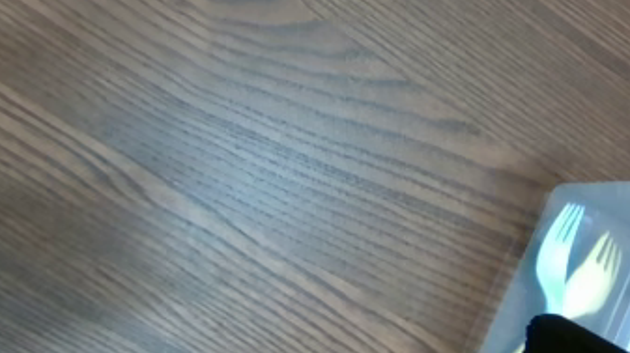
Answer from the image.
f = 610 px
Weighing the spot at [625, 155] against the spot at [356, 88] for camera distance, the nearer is the spot at [356, 88].
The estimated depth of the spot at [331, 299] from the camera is 0.35 m.
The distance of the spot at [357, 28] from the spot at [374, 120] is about 0.05 m.
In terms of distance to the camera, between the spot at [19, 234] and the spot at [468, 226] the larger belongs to the spot at [468, 226].
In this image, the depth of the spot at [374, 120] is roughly 0.35 m.
